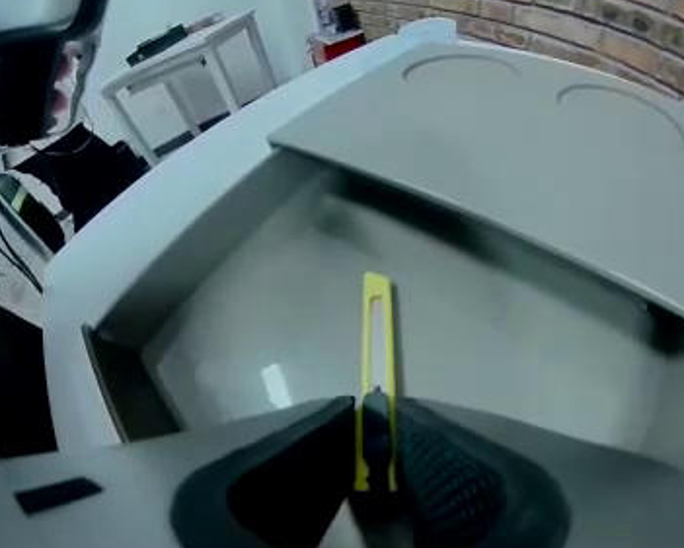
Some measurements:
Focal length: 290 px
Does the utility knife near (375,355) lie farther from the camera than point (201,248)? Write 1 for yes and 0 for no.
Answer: 0
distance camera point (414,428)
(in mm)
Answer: Roughly 92 mm from the viewpoint.
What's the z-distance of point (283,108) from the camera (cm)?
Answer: Looks like 29.9 cm.
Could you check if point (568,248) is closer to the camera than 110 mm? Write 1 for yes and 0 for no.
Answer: 1
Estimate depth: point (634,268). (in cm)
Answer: 6.6 cm from the camera.
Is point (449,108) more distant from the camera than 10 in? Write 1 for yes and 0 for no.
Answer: 0
